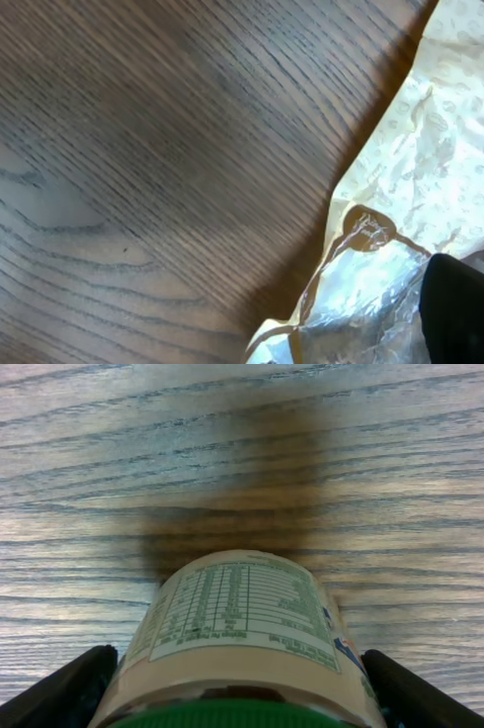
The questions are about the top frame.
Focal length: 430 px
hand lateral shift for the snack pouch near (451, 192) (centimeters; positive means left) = -11
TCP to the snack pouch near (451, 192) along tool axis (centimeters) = 8
